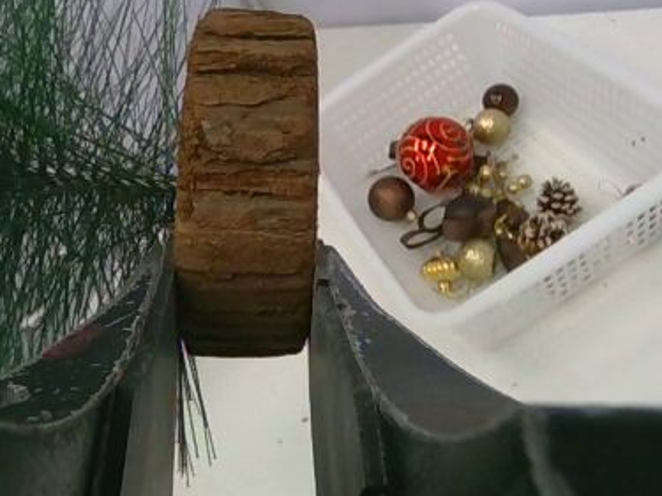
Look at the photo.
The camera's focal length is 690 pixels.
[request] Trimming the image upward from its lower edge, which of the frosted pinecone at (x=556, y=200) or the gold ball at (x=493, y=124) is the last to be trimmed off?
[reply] The gold ball
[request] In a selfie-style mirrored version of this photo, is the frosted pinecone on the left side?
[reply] Yes
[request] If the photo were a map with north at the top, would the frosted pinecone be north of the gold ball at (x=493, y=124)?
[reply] No
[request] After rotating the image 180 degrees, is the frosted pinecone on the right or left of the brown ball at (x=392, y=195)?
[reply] Left
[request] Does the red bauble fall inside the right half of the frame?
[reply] Yes
